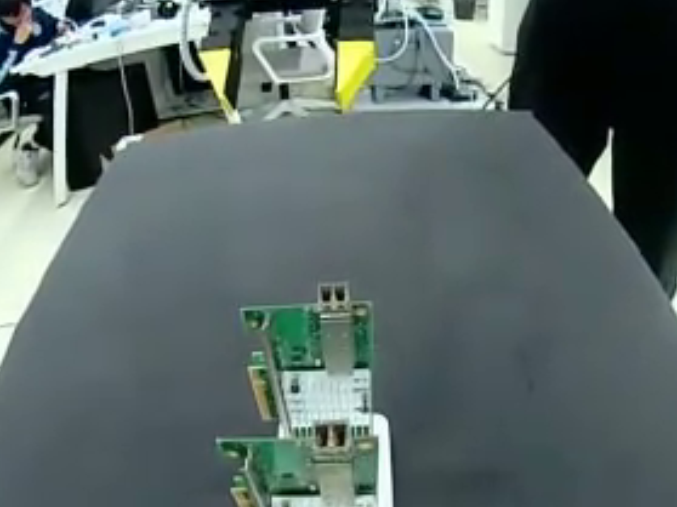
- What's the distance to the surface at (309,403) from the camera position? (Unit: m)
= 0.280
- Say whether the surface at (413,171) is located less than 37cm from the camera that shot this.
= no
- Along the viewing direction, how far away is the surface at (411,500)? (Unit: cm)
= 30.3
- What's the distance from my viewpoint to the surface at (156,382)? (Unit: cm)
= 40.5
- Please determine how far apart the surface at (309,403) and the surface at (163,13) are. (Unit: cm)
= 227.0
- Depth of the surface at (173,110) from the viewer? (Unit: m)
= 2.891
